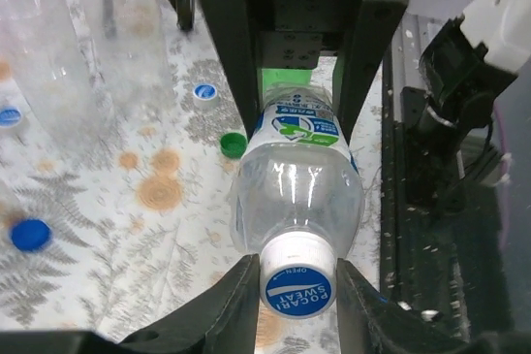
How far away from the viewer does the green cap at pixel (234,144) sit?
(A) 437 mm
(B) 661 mm
=> A
Looking at the image, how far left or right of the fingertips is the green cap at pixel (234,144)?
(A) left 79 mm
(B) right 79 mm
=> A
